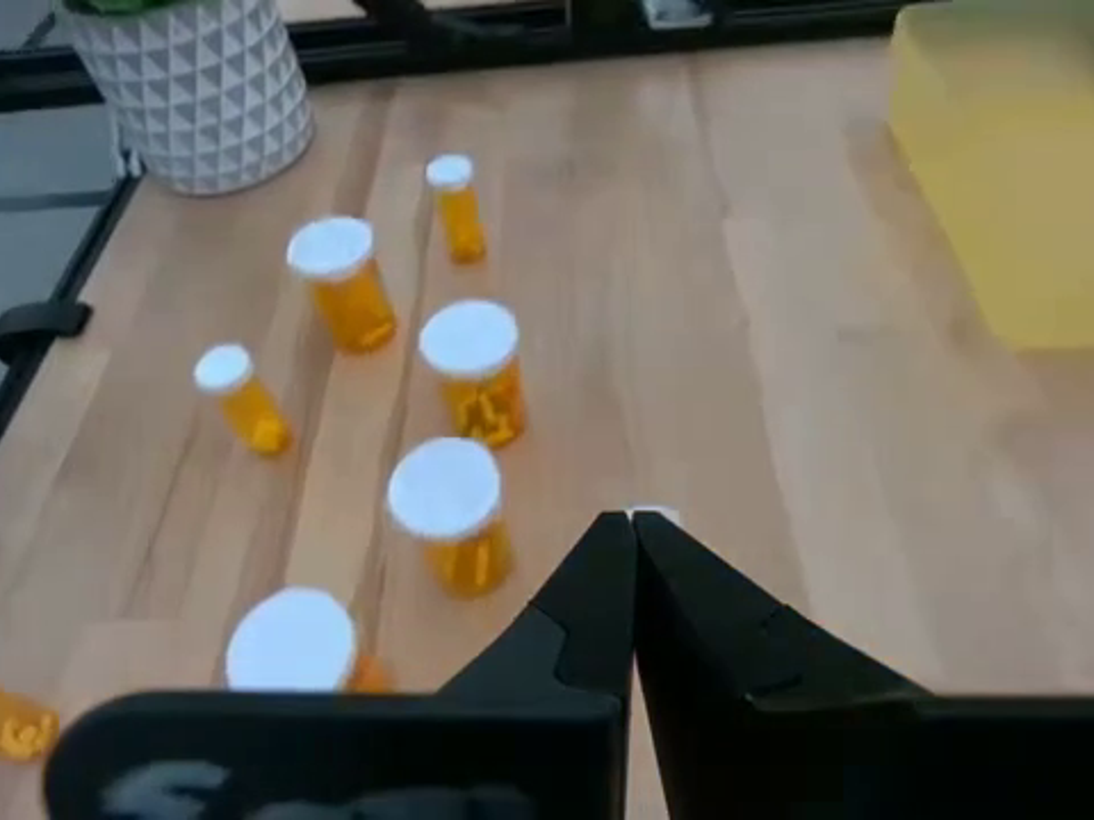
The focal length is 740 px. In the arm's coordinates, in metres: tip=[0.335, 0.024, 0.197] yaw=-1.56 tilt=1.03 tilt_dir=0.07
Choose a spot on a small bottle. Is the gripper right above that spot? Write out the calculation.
Small bottle: pixel (224, 374)
Going straight down, the gripper lands at: (644, 811)
Offset right in the image ≈ -0.180 m
Offset up in the image ≈ 0.172 m
Image right, in the arm's axes = (cos(yaw), sin(yaw)) = (cos(-1.56), sin(-1.56)) = (0.011, -1.000)
Image up, in the arm's axes = (-sin(yaw), cos(yaw)) = (1.000, 0.011)
Move = offset right × image right + offset up × image up = -0.180 × (0.011, -1.000) + 0.172 × (1.000, 0.011) = (0.170, 0.182) m
Target = tip + move = (0.335, 0.024) + (0.170, 0.182) = (0.505, 0.206) m
Length of the move = √(0.170² + 0.182²) = 0.249 m
Lined up (within 0.02 m)? 0.249 ≥ 0.02, so no
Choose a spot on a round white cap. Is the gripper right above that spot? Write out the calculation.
Round white cap: pixel (443, 499)
Going straight down, the gripper lands at: (644, 811)
Offset right in the image ≈ -0.069 m
Offset up in the image ≈ 0.097 m
Image right, in the arm's axes = (cos(yaw), sin(yaw)) = (cos(-1.56), sin(-1.56)) = (0.011, -1.000)
Image up, in the arm's axes = (-sin(yaw), cos(yaw)) = (1.000, 0.011)
Move = offset right × image right + offset up × image up = -0.069 × (0.011, -1.000) + 0.097 × (1.000, 0.011) = (0.096, 0.070) m
Target = tip + move = (0.335, 0.024) + (0.096, 0.070) = (0.431, 0.094) m
Length of the move = √(0.096² + 0.070²) = 0.119 m
Lined up (within 0.02 m)? 0.119 ≥ 0.02, so no
